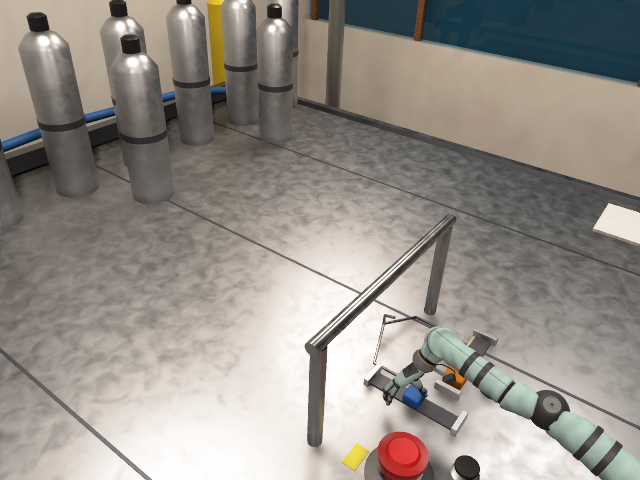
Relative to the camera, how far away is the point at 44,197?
2.378m

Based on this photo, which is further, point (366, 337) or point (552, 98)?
point (552, 98)

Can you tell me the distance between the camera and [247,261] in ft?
6.694

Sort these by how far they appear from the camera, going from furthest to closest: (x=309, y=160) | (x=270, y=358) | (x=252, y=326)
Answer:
(x=309, y=160) > (x=252, y=326) > (x=270, y=358)

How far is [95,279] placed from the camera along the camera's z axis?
192.3 centimetres

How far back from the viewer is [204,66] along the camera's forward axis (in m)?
2.682

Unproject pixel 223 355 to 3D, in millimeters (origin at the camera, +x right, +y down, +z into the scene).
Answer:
(-289, 346, 1644)

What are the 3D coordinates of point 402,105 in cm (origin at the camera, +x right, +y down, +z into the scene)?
(68.1, -111.0, 452.3)

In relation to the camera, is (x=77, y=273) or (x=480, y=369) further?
(x=77, y=273)

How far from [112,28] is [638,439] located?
2.362 m

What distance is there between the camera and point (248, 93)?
3014 mm

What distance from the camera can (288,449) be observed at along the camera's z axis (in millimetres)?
1385

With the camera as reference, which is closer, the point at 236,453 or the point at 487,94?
the point at 236,453

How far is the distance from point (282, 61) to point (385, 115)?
2.117 m

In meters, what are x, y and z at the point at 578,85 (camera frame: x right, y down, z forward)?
(1.723, -1.030, 3.652)

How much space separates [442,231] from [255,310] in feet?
2.180

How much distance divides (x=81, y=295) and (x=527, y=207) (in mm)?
1860

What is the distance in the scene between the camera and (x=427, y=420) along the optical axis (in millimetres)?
1473

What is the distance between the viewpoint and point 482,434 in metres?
1.441

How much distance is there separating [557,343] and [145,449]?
125.8cm

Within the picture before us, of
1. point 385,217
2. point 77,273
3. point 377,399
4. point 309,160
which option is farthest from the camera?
point 309,160

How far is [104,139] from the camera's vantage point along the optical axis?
9.159ft

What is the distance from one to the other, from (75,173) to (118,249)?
49.2cm
